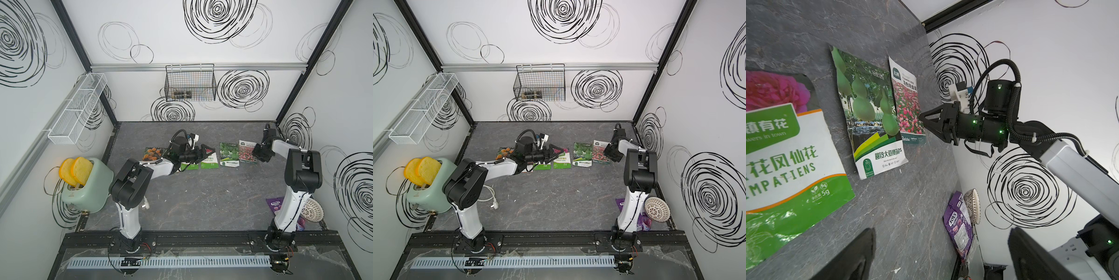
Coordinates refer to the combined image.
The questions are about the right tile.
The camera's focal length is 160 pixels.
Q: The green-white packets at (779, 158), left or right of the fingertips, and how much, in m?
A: left by 0.148 m
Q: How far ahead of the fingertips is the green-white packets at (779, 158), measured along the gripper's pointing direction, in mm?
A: about 59 mm
